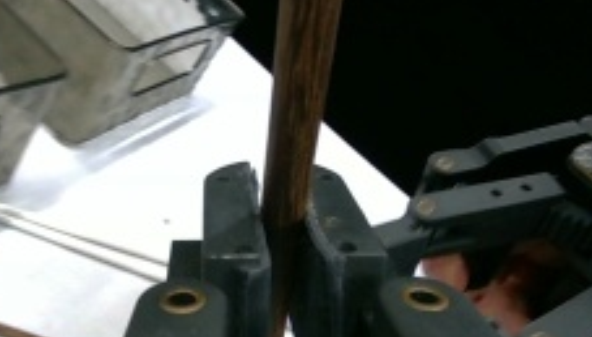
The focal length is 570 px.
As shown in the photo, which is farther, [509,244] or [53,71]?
[53,71]

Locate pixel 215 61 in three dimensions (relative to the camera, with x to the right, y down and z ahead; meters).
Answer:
(-0.074, -0.096, 0.504)

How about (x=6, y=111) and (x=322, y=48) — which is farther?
(x=6, y=111)

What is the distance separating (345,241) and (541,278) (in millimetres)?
154

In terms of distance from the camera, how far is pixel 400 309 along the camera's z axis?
70 mm

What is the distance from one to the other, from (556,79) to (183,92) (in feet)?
2.690

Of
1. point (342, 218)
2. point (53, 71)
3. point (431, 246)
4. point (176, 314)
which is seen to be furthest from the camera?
point (53, 71)

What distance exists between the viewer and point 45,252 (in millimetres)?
263

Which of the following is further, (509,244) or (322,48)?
(509,244)

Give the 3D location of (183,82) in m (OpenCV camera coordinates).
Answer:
(-0.082, -0.062, 0.403)

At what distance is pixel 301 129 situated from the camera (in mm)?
80

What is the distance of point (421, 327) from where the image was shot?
0.218 ft

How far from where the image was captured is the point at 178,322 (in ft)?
0.213

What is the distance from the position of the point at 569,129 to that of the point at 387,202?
30.9 centimetres

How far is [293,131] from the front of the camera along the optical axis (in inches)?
3.14

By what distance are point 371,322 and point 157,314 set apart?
0.028 meters

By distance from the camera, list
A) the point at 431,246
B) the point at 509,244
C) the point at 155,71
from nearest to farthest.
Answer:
the point at 431,246 → the point at 509,244 → the point at 155,71

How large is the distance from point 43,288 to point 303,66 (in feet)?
0.729

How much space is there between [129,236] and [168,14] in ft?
0.665

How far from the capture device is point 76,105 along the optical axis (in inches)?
12.09

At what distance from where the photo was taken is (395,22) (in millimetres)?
1083

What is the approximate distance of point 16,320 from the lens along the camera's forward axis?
232mm

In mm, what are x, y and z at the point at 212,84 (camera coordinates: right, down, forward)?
(-72, -71, 476)
